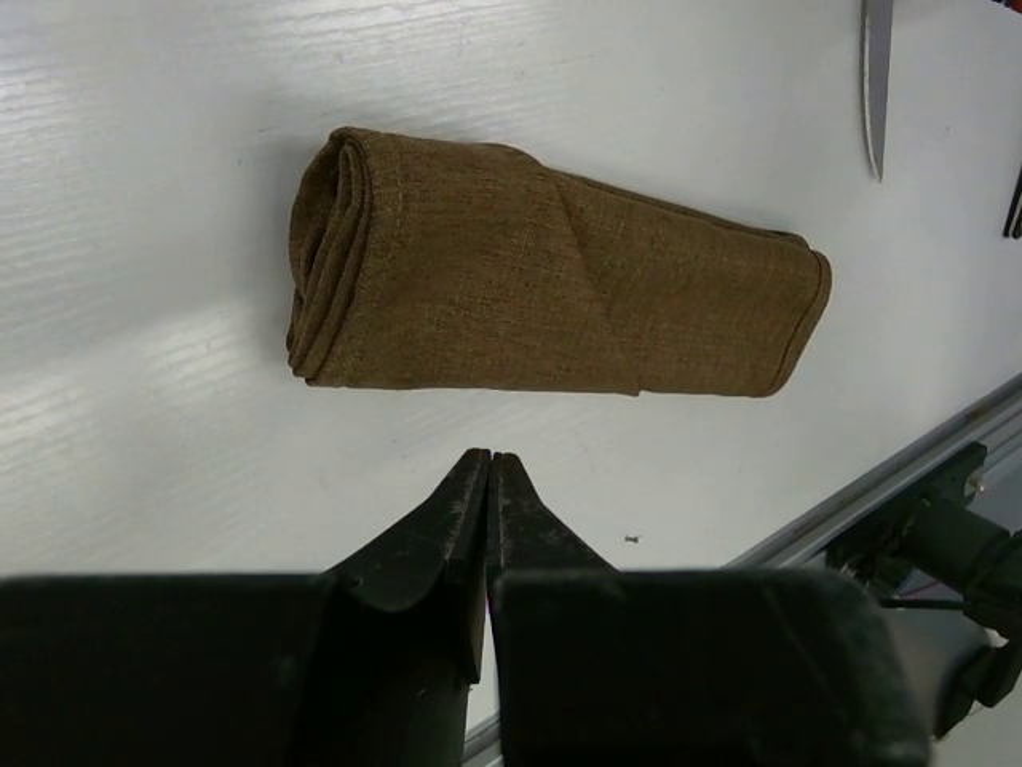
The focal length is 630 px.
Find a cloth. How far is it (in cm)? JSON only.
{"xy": [455, 264], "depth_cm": 20.8}
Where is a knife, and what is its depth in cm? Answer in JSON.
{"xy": [879, 55], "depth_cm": 30.0}
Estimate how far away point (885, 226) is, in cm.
35.7
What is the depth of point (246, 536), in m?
0.23
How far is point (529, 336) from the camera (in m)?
0.23
